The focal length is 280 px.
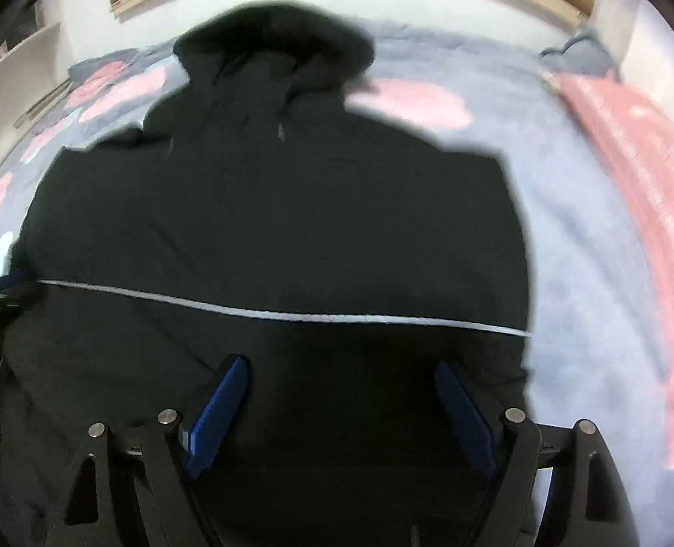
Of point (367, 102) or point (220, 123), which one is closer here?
point (220, 123)

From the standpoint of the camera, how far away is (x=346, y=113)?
197 mm

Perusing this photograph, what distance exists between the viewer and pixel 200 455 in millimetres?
62

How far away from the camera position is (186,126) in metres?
0.20

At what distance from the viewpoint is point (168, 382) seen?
0.392 feet

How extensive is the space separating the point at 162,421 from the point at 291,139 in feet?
0.61

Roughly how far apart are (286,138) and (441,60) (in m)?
0.39

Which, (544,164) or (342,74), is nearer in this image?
(544,164)

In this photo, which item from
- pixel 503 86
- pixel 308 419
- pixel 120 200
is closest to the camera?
pixel 308 419

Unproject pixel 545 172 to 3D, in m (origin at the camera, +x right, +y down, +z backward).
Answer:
(0.203, -0.102, -0.203)

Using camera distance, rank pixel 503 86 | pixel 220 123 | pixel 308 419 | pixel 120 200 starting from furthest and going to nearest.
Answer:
pixel 503 86 > pixel 220 123 > pixel 120 200 > pixel 308 419

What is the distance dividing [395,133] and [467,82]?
256 mm

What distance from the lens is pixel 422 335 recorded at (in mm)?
132

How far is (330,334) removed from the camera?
133mm

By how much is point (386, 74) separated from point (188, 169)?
29.5cm

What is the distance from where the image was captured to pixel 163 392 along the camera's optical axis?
0.383ft

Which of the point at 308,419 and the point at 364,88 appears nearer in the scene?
the point at 308,419

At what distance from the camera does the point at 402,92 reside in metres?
0.27

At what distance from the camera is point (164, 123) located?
0.671 ft

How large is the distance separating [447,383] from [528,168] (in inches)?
8.89

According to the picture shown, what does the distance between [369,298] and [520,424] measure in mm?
93

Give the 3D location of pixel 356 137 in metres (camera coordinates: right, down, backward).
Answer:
(0.014, -0.099, -0.186)

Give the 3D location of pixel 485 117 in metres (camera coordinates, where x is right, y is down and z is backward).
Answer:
(0.168, -0.180, -0.247)
